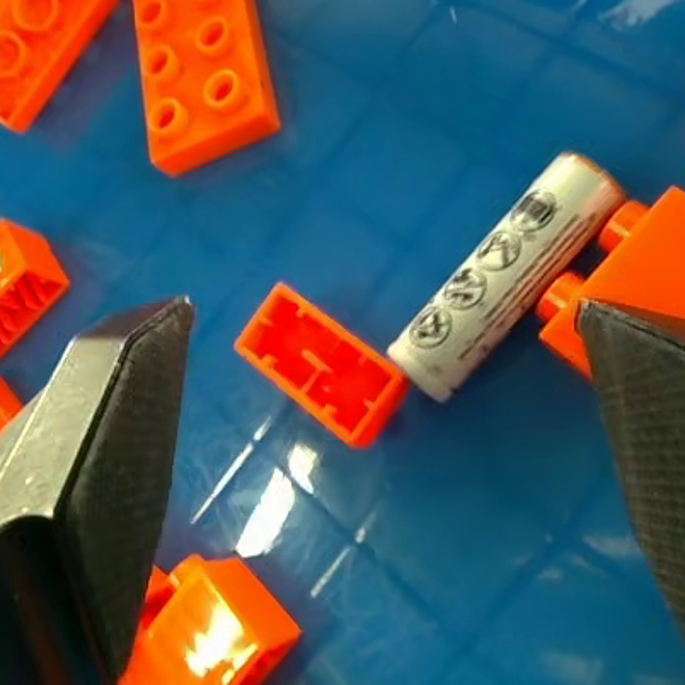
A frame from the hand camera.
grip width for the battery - 14 mm.
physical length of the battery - 50 mm.
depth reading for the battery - 121 mm.
